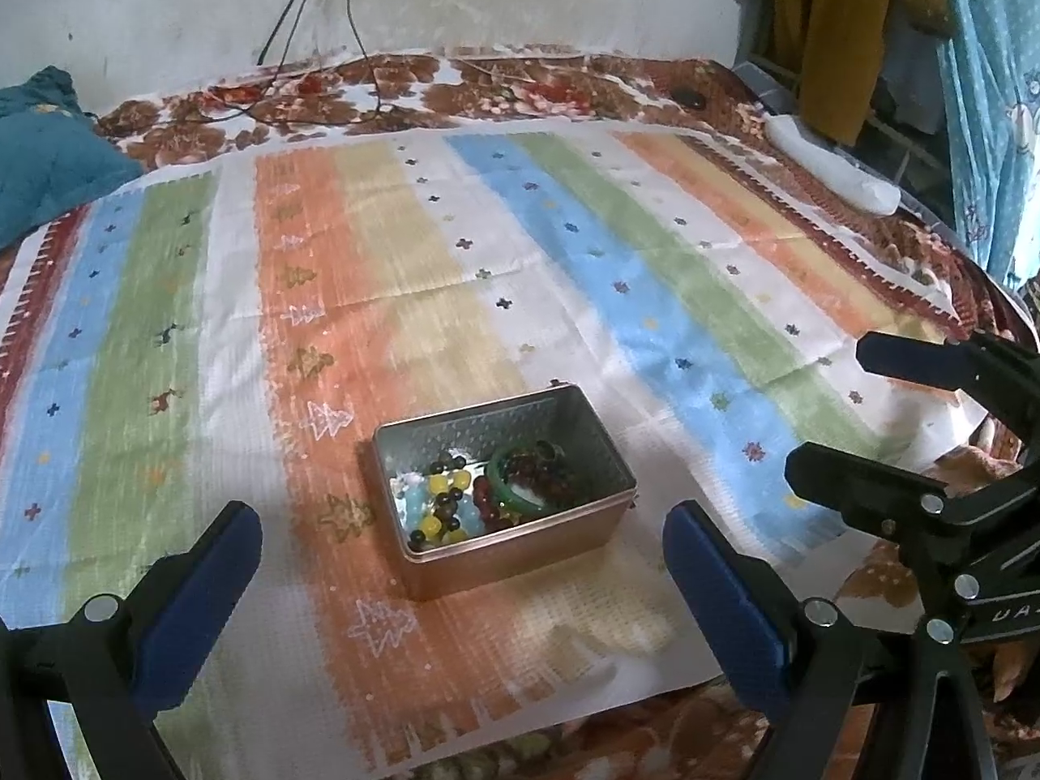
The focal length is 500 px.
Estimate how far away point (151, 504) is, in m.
0.302
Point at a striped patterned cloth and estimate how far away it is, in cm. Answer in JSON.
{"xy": [207, 337], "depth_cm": 42.4}
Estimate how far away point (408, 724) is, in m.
0.218
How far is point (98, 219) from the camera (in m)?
0.576
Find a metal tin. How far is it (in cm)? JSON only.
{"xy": [558, 414], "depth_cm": 33.9}
